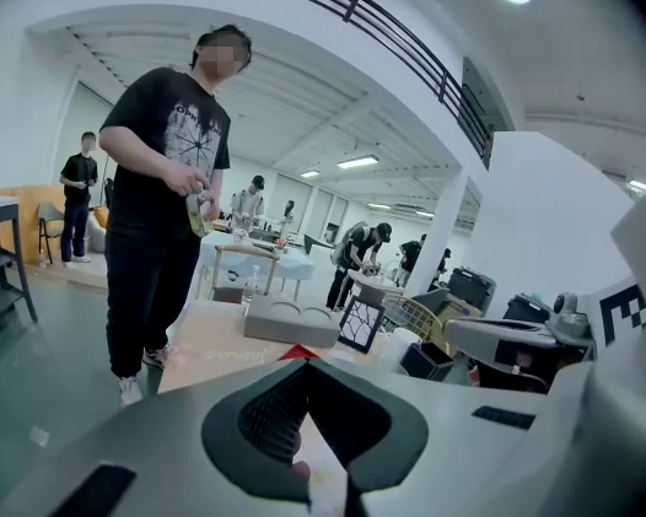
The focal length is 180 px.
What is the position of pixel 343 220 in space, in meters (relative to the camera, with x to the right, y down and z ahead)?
(0.597, -1.115, 5.379)

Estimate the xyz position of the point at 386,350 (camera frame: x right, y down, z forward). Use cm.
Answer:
(17.0, 23.9, 44.5)

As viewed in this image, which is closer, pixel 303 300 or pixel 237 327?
pixel 237 327

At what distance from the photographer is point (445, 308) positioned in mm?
1919

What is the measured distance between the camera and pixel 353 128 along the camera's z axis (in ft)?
8.724

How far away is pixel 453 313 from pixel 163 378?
8.064 ft

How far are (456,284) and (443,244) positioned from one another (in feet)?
1.879

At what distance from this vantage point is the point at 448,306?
6.272 ft

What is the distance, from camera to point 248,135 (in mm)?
3709

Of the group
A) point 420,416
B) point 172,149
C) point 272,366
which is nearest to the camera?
point 420,416

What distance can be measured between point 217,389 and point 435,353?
48.5cm

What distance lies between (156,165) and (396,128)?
114.80 inches

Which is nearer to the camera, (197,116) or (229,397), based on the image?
(229,397)

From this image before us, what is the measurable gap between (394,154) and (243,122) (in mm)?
2973

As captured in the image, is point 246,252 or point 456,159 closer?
point 246,252

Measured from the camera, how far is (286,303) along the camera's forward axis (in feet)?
1.637

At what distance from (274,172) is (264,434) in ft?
18.734

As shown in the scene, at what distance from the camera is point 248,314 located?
1.260 feet

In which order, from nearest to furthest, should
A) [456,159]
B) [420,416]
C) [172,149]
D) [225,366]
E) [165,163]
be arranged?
[420,416] < [225,366] < [165,163] < [172,149] < [456,159]

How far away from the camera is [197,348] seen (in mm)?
300

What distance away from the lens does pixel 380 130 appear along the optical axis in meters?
2.504

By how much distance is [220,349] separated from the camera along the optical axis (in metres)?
0.326

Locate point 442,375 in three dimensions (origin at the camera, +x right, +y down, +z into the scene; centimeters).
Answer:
(27.7, 25.8, 34.1)
